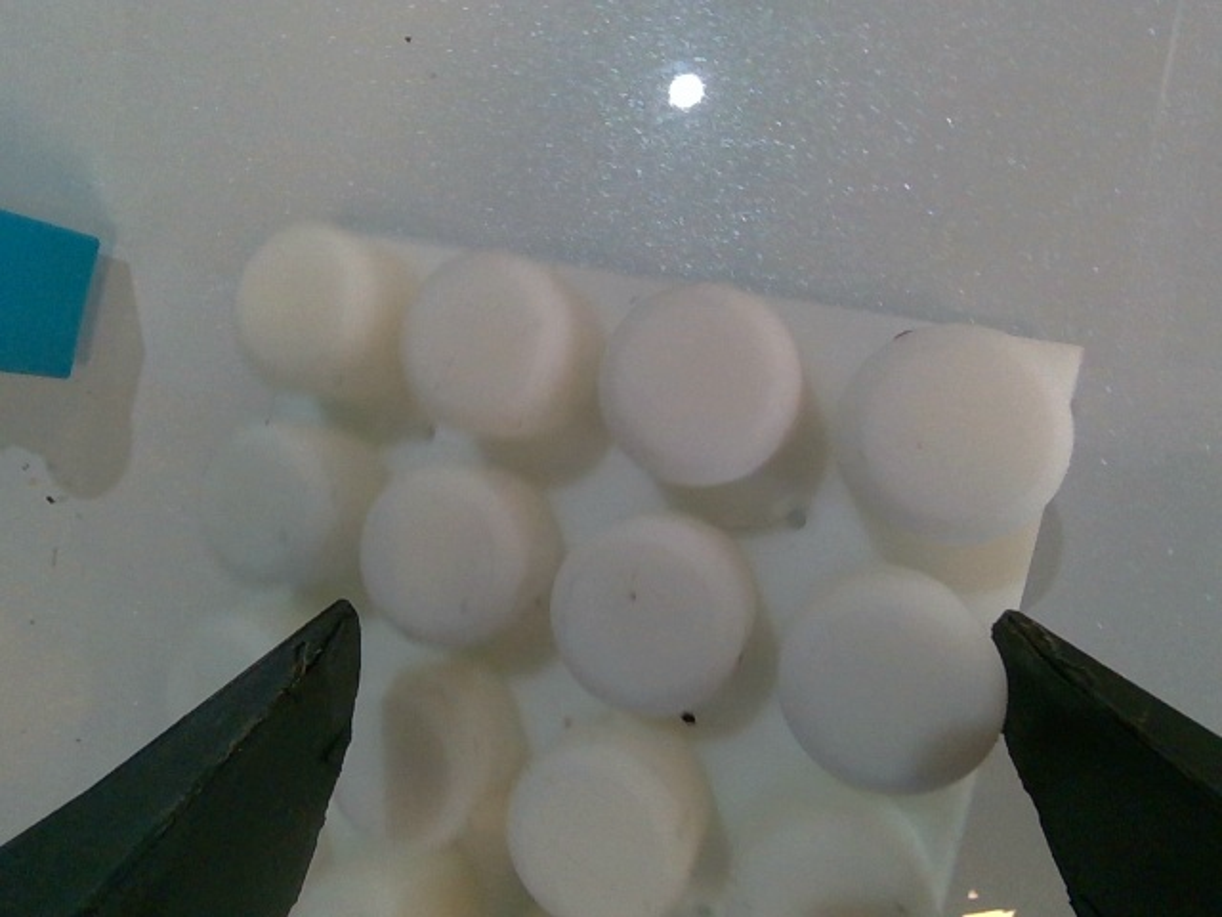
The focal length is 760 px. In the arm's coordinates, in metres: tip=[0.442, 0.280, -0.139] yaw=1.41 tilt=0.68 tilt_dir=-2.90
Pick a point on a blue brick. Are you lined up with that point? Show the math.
Blue brick: pixel (48, 262)
Where the gripper would land if lowered vertically: (671, 638)
Gap right in the image ~ -0.133 m
Gap up in the image ~ 0.067 m
Image right, in the arm's axes = (cos(yaw), sin(yaw)) = (cos(1.41), sin(1.41)) = (0.160, 0.987)
Image up, in the arm's axes = (-sin(yaw), cos(yaw)) = (-0.987, 0.160)
Move = gap right * image right + gap up * image up = -0.133 * (0.160, 0.987) + 0.067 * (-0.987, 0.160) = (-0.087, -0.121) m
New position = tip + move = (0.442, 0.280) + (-0.087, -0.121) = (0.355, 0.159) m
Distance to move = sqrt((-0.087)**2 + (-0.121)**2) = 0.149 m
Lined up (within 0.02 m)? 0.149 >= 0.02, so no
